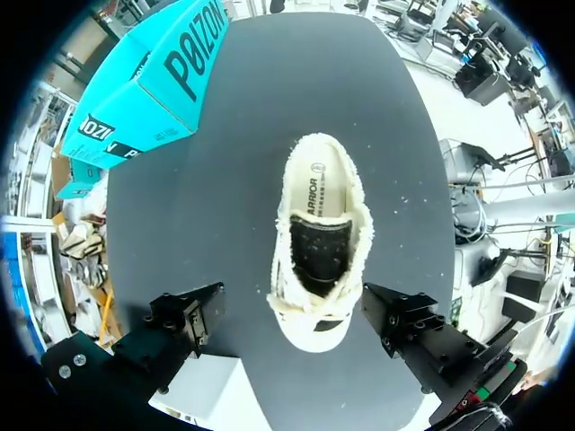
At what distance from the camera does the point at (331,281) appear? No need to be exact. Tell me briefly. 0.17 m, roughly.
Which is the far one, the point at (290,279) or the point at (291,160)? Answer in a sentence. The point at (291,160) is more distant.
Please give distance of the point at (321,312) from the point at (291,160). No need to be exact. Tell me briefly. Straight line: 0.16 m.
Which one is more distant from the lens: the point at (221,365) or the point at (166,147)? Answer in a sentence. The more distant is the point at (166,147).
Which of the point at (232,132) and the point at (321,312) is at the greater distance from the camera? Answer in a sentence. The point at (232,132) sits farther back.
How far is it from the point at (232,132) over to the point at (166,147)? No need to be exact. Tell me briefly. approx 0.13 m
